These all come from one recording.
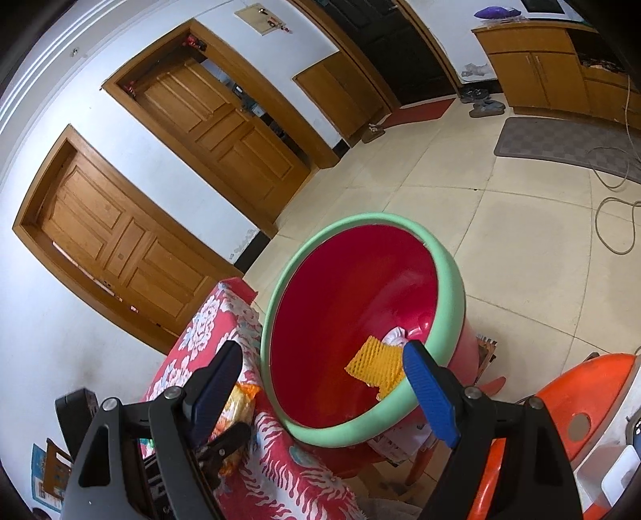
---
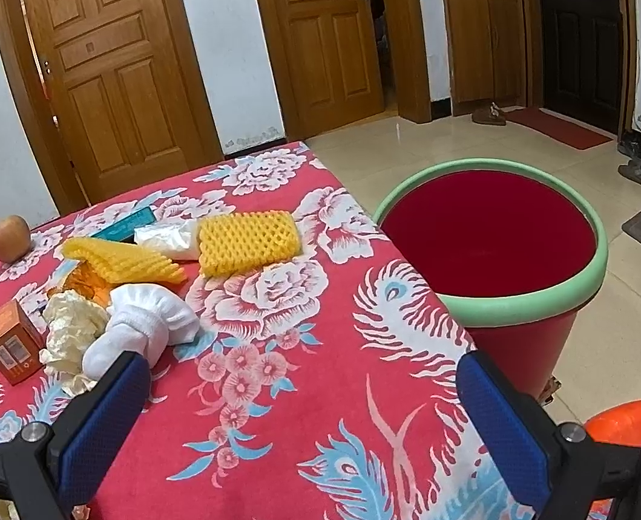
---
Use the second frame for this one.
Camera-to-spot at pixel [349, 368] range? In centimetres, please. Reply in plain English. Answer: Somewhere near 21 cm.
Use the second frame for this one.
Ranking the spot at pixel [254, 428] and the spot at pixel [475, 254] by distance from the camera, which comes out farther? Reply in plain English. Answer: The farther one is the spot at pixel [475, 254].
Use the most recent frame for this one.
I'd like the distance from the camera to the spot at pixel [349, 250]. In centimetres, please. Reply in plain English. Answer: It's roughly 30 cm from the lens.
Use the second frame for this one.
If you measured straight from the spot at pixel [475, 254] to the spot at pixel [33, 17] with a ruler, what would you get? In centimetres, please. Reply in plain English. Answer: I'd say 234 cm.
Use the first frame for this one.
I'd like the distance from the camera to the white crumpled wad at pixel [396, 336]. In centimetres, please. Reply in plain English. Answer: About 42 cm from the camera.
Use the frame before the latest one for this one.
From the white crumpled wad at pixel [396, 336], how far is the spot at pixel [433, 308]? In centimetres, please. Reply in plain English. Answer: I'd say 8 cm.
